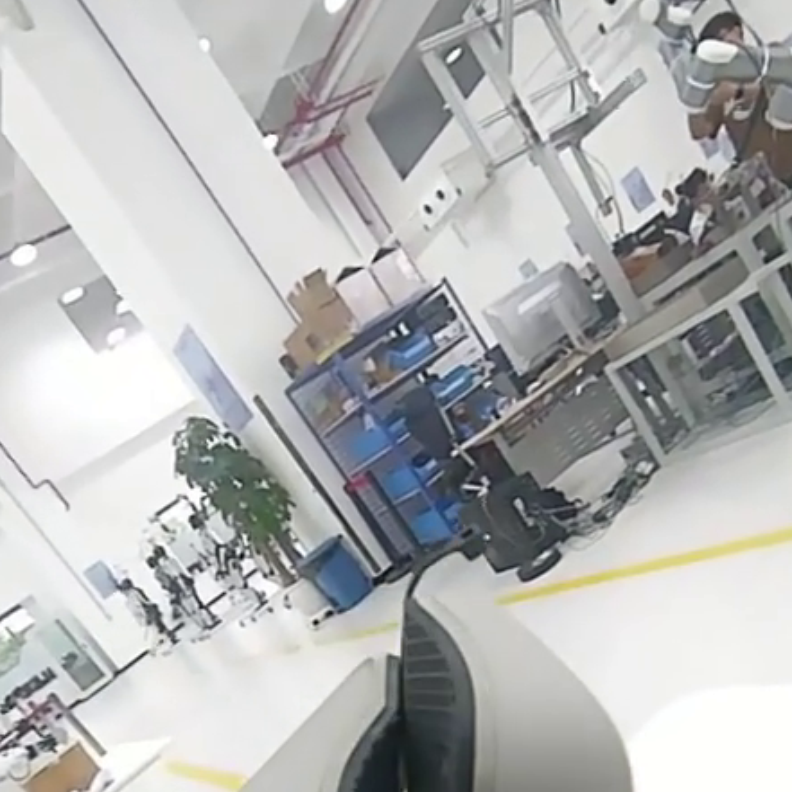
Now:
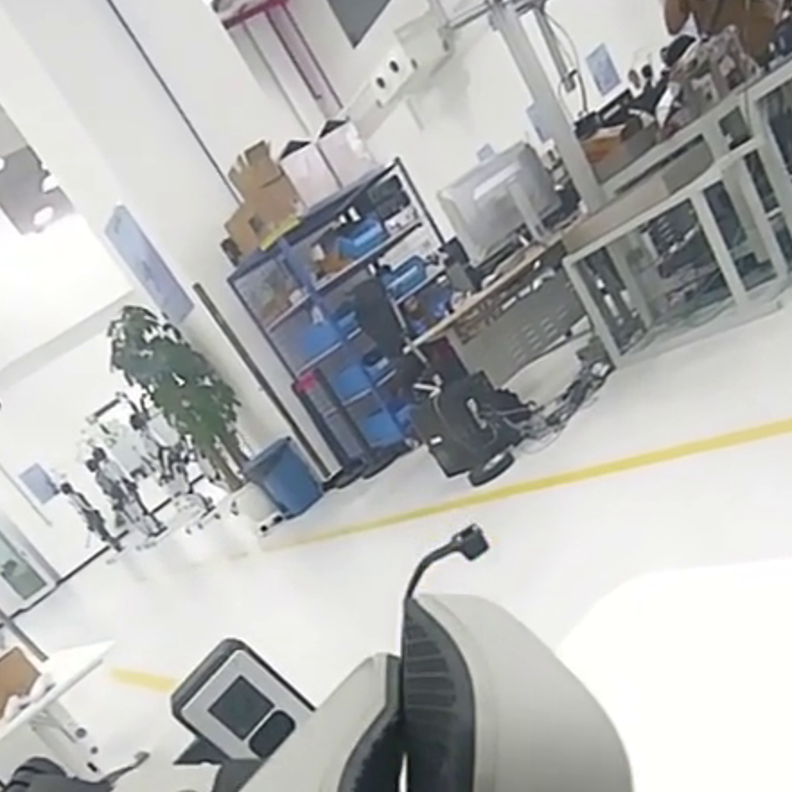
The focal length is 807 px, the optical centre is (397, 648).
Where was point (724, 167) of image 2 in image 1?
[759, 280]
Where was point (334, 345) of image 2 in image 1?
[385, 448]
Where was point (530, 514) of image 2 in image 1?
[579, 611]
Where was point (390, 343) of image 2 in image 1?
[438, 447]
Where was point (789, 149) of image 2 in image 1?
out of view
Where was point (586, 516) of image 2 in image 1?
[635, 612]
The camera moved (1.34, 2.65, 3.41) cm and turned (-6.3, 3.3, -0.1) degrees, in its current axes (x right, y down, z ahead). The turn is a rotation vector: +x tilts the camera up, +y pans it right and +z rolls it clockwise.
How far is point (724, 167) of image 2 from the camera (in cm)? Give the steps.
Match in image 1: (759, 280)
Lens distortion: small
With the camera's turn undone = (759, 280) rotated by (6.3, -3.3, 0.1) degrees = (724, 178)
Disparity in y = 178 - 167 = 11 px
Pixels from centre = 178 - 648 = -470 px
Depth = (focal length * move down - pixels from centre * move ahead) / disparity = (807 * 2.65 - (-470) * 3.41) / 11 = (2138.55 - (-1602.7)) / 11 = 3741.25 / 11 = 340.1 cm
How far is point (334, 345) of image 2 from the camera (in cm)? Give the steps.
Match in image 1: (385, 448)
Lens distortion: small
With the camera's turn undone = (385, 448) rotated by (6.3, -3.3, 0.1) degrees = (338, 350)
Disparity in y = 350 - 345 = 5 px, too small to triangulate
Depth ≈ 509.9 cm
